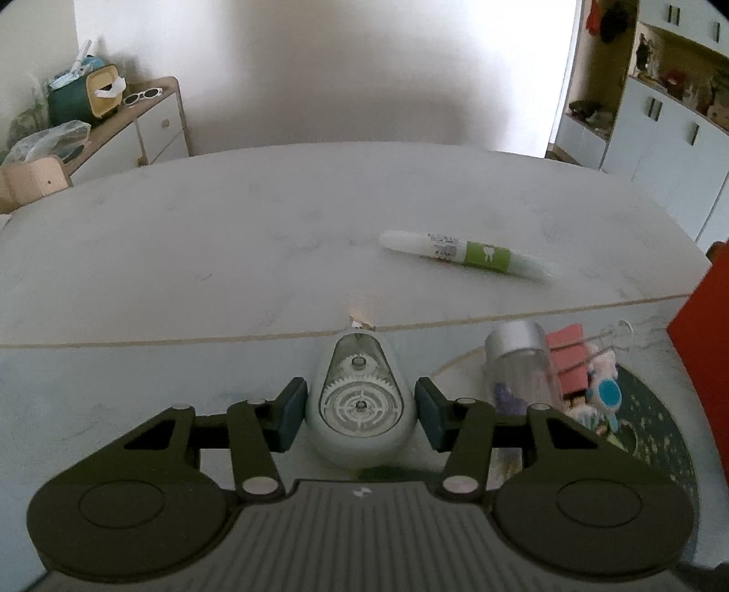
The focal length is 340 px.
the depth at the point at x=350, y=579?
Approximately 3.8 centimetres
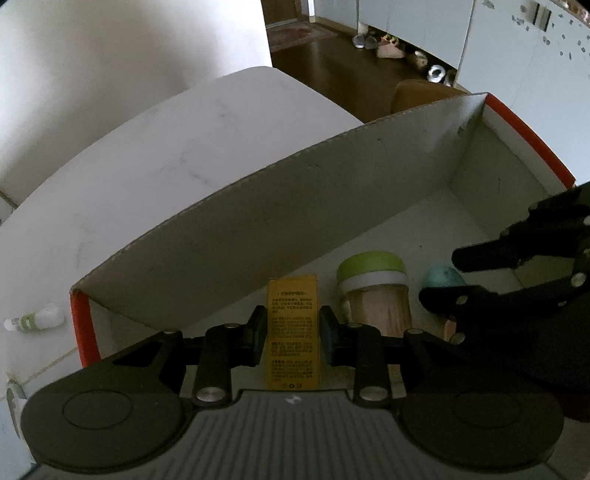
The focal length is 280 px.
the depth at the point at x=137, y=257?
Approximately 10.8 centimetres
